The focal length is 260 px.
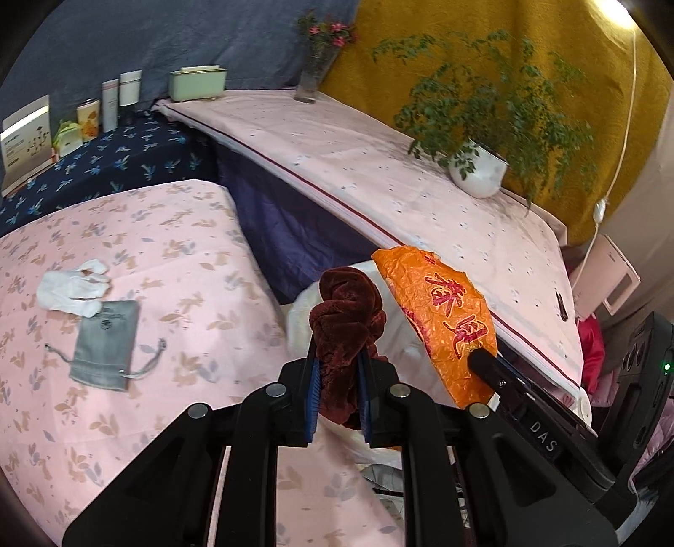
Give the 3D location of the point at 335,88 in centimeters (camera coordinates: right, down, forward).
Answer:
(-1.2, -84.6, 97.2)

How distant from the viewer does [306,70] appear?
83.2 cm

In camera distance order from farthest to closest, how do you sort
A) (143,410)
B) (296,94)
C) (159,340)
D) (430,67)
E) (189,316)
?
1. (296,94)
2. (430,67)
3. (189,316)
4. (159,340)
5. (143,410)

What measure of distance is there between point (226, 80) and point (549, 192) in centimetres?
130.4

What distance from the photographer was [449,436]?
2.46 inches

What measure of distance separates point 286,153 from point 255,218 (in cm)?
36.9

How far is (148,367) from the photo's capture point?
0.584 ft

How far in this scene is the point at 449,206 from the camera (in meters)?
0.52

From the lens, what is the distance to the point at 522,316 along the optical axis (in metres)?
0.33

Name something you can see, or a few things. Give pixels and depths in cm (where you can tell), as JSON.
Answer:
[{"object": "dark red velvet scrunchie", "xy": [348, 320], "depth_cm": 11.0}, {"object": "pink leaf-print cloth", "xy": [169, 253], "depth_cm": 26.8}, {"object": "white glove", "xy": [74, 290]}, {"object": "orange bag", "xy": [442, 307], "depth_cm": 18.4}, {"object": "grey drawstring pouch", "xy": [108, 345]}, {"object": "bin liner", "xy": [303, 316]}]

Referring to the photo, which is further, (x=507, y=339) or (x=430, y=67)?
(x=430, y=67)

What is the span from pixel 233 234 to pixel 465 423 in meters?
0.33

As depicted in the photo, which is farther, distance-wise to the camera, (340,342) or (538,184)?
(538,184)

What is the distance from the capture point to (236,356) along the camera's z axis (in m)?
0.22

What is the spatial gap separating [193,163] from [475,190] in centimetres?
81.9

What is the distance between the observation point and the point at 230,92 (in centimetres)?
75.8

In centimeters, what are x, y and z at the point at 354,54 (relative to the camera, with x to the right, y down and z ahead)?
(7.1, -92.2, 80.4)

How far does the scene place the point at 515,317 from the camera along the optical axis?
12.59 inches
